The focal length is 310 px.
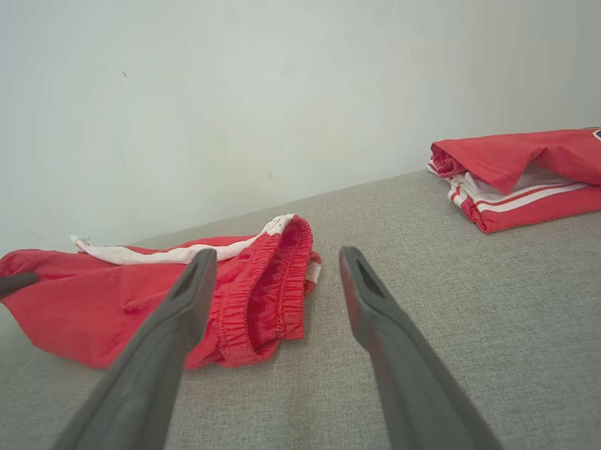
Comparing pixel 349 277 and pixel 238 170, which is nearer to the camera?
pixel 349 277

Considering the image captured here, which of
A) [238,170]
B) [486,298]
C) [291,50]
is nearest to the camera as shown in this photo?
[486,298]

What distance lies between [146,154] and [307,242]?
0.49m

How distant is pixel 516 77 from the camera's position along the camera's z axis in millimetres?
534

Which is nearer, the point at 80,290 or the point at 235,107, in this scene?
the point at 80,290

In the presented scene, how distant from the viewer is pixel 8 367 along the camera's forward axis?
0.25m

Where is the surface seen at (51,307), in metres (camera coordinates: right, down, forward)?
(-0.236, 0.077, 0.274)

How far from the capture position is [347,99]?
1.832 ft

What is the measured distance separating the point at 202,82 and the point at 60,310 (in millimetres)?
434

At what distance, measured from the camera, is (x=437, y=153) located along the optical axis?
1.292ft

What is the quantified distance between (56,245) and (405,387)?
86.0 centimetres

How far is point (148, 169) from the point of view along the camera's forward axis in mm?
617

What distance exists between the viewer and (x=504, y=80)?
0.54 meters

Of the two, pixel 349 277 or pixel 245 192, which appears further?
pixel 245 192

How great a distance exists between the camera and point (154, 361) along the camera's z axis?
6.3cm

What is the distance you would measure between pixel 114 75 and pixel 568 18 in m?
0.75

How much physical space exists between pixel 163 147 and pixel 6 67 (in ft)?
1.01

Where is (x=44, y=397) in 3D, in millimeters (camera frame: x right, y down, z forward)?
(-195, 131, 213)

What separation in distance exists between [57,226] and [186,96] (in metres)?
0.43

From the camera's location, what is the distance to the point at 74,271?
317mm

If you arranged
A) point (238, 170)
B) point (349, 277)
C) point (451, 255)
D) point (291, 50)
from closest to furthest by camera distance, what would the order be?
1. point (349, 277)
2. point (451, 255)
3. point (291, 50)
4. point (238, 170)

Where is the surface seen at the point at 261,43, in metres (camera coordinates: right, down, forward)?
(-0.065, -0.298, 0.525)

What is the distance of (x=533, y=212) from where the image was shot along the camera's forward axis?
262mm
